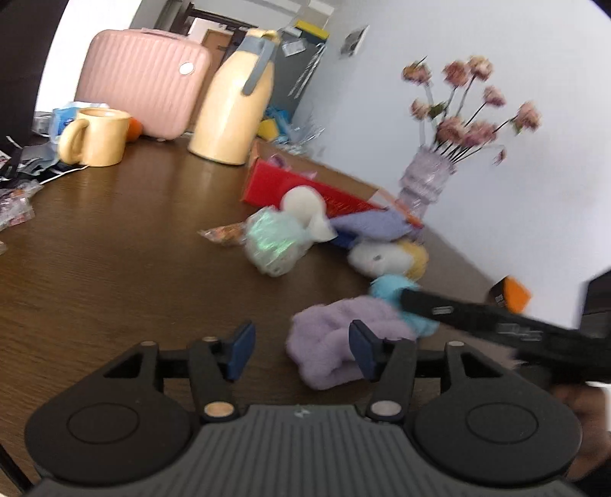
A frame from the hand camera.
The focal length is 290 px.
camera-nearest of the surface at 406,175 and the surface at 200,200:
surface at 200,200
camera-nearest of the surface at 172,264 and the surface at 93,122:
surface at 172,264
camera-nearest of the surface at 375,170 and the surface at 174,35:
surface at 174,35
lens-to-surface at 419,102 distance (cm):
74.0
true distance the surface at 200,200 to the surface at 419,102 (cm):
73.6
